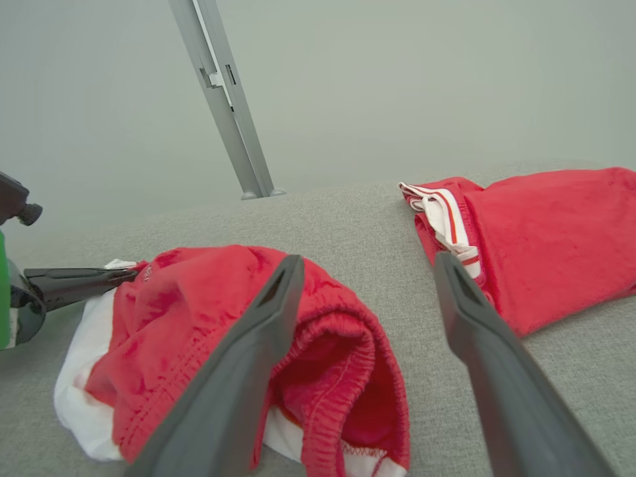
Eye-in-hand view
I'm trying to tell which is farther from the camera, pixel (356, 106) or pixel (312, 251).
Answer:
pixel (356, 106)
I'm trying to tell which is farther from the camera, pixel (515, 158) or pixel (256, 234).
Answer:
pixel (515, 158)
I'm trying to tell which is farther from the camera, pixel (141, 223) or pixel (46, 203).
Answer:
pixel (46, 203)
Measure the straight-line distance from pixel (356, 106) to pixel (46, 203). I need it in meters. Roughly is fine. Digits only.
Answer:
0.76
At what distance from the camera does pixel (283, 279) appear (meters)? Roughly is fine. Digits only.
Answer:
0.10
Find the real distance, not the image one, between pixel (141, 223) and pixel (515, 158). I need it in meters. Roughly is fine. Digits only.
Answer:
0.72
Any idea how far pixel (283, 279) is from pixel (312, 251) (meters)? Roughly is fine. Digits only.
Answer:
0.20
